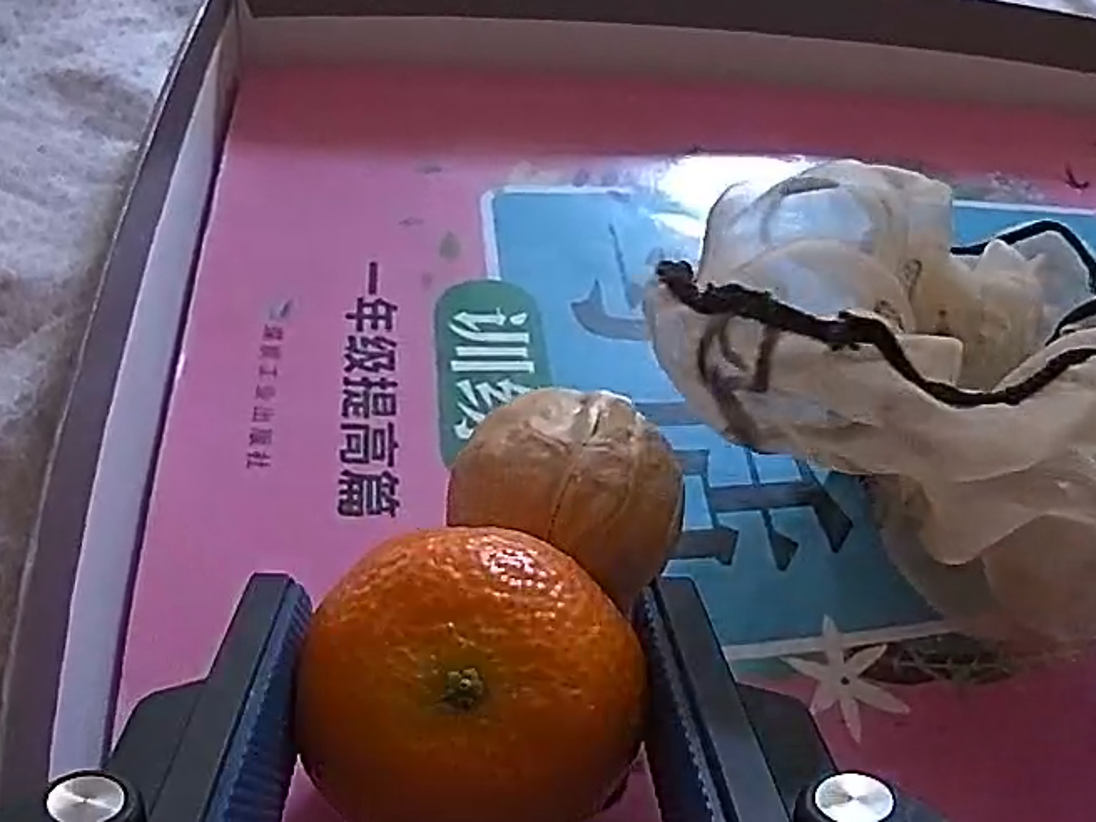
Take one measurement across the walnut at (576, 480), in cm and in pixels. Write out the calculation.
Physical size ~ 3.1 cm
Opposite edges: (474, 431), (681, 532)
Size in the image = sqrt((681 - 474)**2 + (532 - 431)**2) = 230 px
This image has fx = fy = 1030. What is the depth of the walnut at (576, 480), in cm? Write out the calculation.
Depth = focal length * physical size / size in the image = 1030 * 3.1 / 230 = 13.9 cm
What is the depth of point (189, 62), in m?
0.201
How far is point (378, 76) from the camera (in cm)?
24.7
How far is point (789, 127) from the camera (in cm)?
24.6
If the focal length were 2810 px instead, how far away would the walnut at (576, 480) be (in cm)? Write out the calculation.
Depth = focal length * physical size / size in the image = 2810 * 3.1 / 230 = 37.9 cm
